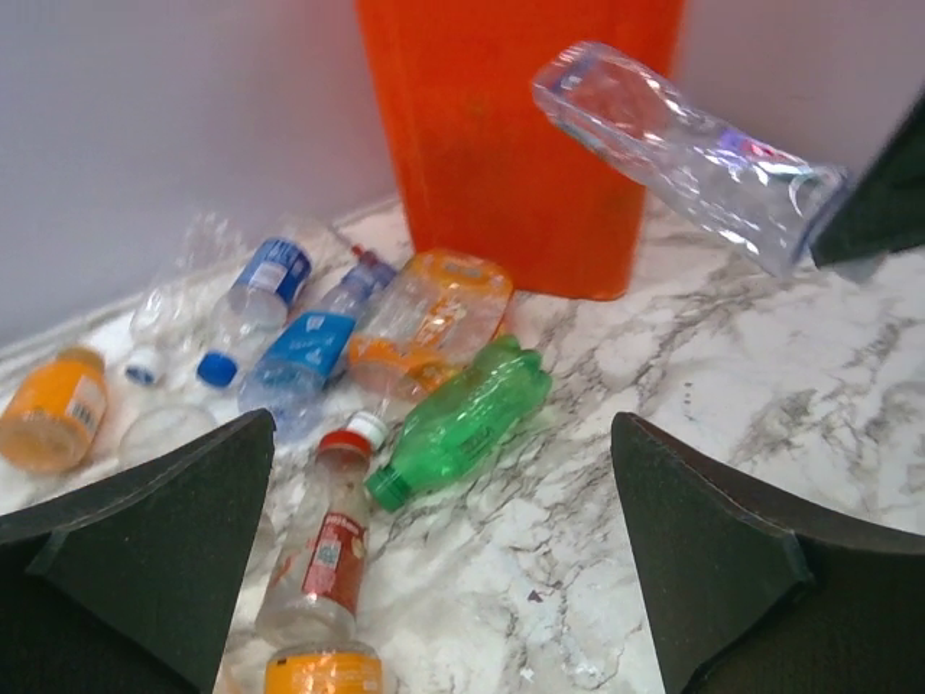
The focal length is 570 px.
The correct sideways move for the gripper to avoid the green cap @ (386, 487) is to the right.
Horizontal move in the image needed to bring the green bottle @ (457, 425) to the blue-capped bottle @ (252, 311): left.
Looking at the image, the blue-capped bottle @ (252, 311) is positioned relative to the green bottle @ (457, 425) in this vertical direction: up.
